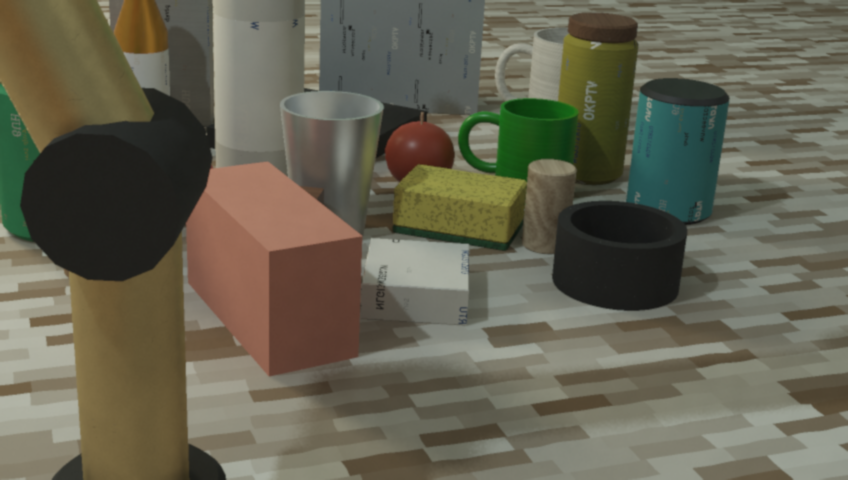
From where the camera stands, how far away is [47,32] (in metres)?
0.456

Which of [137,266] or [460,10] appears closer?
[137,266]

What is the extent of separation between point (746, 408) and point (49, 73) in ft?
1.513

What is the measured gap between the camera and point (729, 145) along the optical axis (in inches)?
47.93

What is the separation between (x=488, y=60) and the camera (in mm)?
1500

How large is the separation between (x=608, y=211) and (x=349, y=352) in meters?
0.258

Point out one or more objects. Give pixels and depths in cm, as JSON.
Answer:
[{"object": "jar", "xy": [599, 91], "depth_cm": 104.2}, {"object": "mug", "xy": [524, 135], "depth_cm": 100.1}]

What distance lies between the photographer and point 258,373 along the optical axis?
0.730 meters

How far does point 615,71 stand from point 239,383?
48.5cm

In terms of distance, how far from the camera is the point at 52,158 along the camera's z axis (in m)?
0.462

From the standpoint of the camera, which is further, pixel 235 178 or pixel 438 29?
pixel 438 29

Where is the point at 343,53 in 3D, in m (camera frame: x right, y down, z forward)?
(-0.084, -0.196, 1.242)

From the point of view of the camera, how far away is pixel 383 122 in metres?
1.156

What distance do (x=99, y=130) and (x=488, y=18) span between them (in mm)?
1323

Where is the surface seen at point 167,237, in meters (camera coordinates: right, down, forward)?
(-0.103, -0.001, 0.474)

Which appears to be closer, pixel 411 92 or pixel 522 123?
pixel 522 123

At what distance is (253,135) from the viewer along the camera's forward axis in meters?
0.992

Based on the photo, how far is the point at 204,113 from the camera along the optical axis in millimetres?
1179
